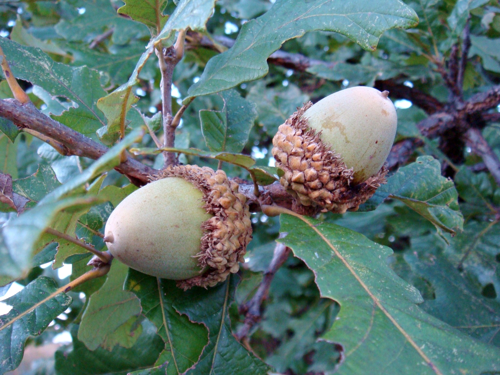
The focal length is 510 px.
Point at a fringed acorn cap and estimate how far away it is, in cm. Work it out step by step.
Pixel: (218, 226)
Edges: (208, 167), (225, 279)
Size in the image = √((225 − 208)² + (279 − 167)²) = 113 px
Actual size ≈ 3.1 cm
Distance from the camera = focal length × actual size / size in the image = 510 × 3.1 / 113 = 14.0 cm
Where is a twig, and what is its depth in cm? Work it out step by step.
Pixel: (166, 90)
Edges: (166, 167), (181, 30)
Size in the image = √((181 − 166)² + (167 − 30)²) = 138 px
Actual size ≈ 4.2 cm
Distance from the camera = focal length × actual size / size in the image = 510 × 4.2 / 138 = 15.5 cm
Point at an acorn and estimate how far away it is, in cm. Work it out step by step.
Pixel: (182, 226)
Edges: (104, 234), (249, 220)
Size in the image = √((249 − 104)² + (234 − 220)²) = 146 px
Actual size ≈ 3.8 cm
Distance from the camera = focal length × actual size / size in the image = 510 × 3.8 / 146 = 13.3 cm
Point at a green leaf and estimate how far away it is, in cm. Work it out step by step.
Pixel: (202, 154)
Edges: (130, 149), (254, 161)
Size in the image = √((254 − 130)² + (161 − 149)²) = 125 px
Actual size ≈ 3.2 cm
Distance from the camera = focal length × actual size / size in the image = 510 × 3.2 / 125 = 13.1 cm
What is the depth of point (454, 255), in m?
0.20
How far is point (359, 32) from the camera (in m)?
0.14
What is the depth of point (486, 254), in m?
0.20
